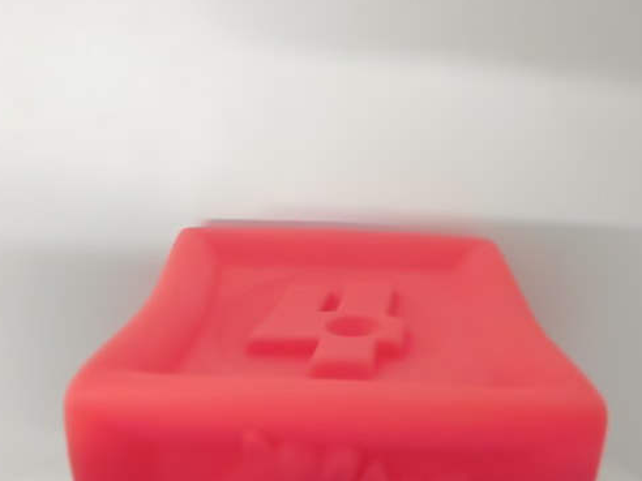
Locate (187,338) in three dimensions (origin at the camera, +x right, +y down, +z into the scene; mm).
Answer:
(-17, 12, 85)

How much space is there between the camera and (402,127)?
0.356ft

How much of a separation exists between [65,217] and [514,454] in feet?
0.272

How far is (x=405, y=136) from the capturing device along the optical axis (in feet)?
0.357

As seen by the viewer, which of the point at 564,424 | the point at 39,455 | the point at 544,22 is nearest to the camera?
the point at 564,424

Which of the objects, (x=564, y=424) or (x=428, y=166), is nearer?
(x=564, y=424)

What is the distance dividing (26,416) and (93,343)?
20 mm

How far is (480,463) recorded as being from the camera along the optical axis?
0.071 metres

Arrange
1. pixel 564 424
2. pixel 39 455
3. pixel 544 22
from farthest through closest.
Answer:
pixel 39 455 → pixel 544 22 → pixel 564 424

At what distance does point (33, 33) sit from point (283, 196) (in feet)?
0.154

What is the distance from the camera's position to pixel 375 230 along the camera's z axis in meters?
0.114

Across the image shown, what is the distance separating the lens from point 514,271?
11.5 centimetres

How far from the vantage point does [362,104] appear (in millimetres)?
108

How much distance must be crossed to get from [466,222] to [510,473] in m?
0.050

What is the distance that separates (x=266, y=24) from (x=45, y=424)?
0.084 m

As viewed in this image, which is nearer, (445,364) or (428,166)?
(445,364)

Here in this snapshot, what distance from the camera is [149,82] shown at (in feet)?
0.355

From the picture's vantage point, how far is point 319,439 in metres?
0.070

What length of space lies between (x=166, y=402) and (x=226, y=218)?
49mm

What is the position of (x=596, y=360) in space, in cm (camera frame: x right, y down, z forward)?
(5.0, 2.2, 11.9)

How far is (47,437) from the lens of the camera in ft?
0.421

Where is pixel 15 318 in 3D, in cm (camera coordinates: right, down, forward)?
(-5.5, 1.4, 12.1)

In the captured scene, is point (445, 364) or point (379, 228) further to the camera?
point (379, 228)
